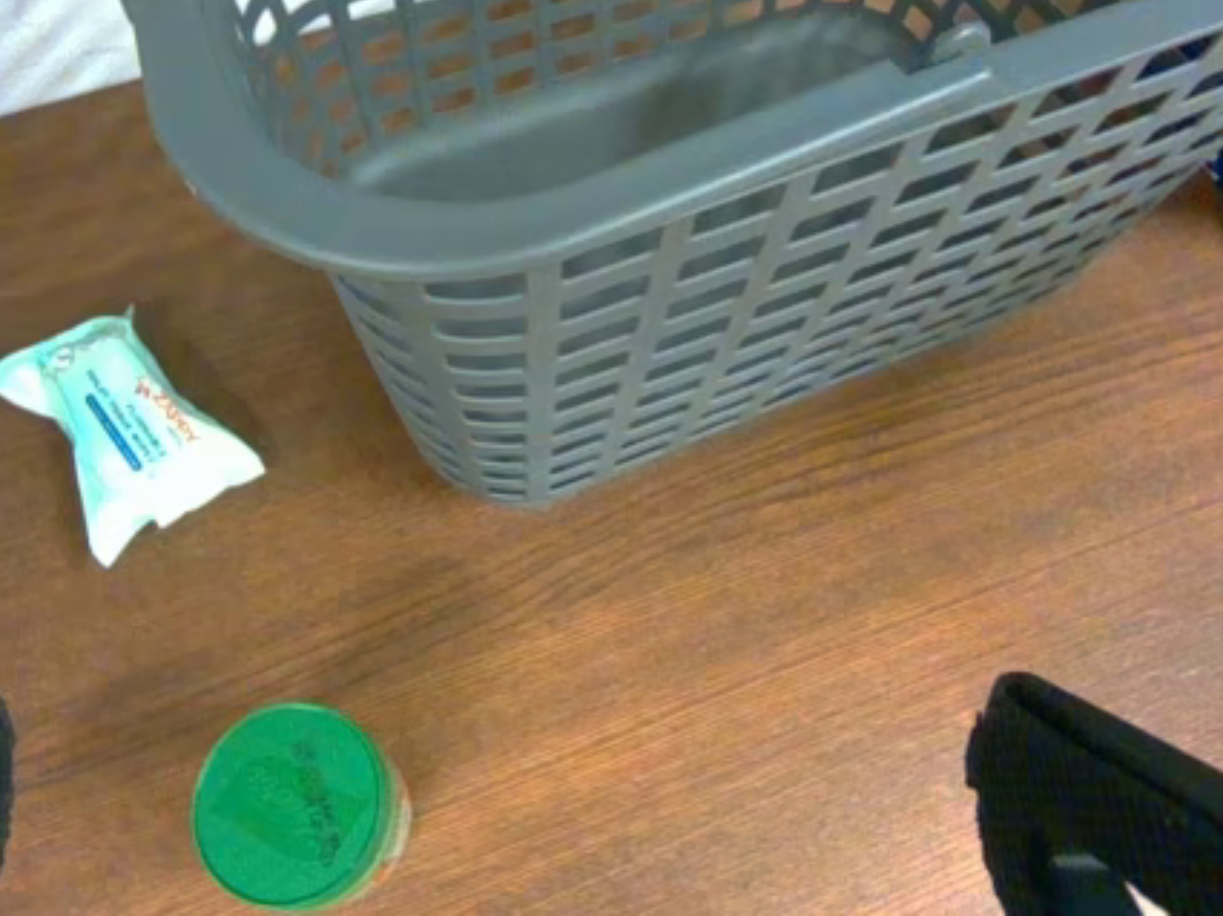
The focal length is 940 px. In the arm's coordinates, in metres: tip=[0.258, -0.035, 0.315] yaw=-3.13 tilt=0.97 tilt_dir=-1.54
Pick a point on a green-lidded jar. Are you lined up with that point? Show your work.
Green-lidded jar: pixel (302, 814)
Spot straight below the gripper: (539, 875)
Offset right in the image ≈ -0.080 m
Offset up in the image ≈ 0.015 m
Image right, in the arm's axes = (cos(yaw), sin(yaw)) = (cos(-3.13), sin(-3.13)) = (-1.000, -0.012)
Image up, in the arm's axes = (-sin(yaw), cos(yaw)) = (0.012, -1.000)
Move = offset right * image right + offset up * image up = -0.080 * (-1.000, -0.012) + 0.015 * (0.012, -1.000) = (0.080, -0.014) m
New position = tip + move = (0.258, -0.035) + (0.080, -0.014) = (0.338, -0.049) m
Distance to move = sqrt(0.080^2 + (-0.014)^2) = 0.081 m
Lined up (within 0.02 m)? 0.081 >= 0.02, so no
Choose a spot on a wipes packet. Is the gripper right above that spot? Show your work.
Wipes packet: pixel (162, 458)
Spot straight below the gripper: (539, 875)
Offset right in the image ≈ -0.179 m
Offset up in the image ≈ 0.174 m
Image right, in the arm's axes = (cos(yaw), sin(yaw)) = (cos(-3.13), sin(-3.13)) = (-1.000, -0.012)
Image up, in the arm's axes = (-sin(yaw), cos(yaw)) = (0.012, -1.000)
Move = offset right * image right + offset up * image up = -0.179 * (-1.000, -0.012) + 0.174 * (0.012, -1.000) = (0.181, -0.172) m
New position = tip + move = (0.258, -0.035) + (0.181, -0.172) = (0.439, -0.207) m
Distance to move = sqrt(0.181^2 + (-0.172)^2) = 0.250 m
Lined up (within 0.02 m)? 0.250 >= 0.02, so no
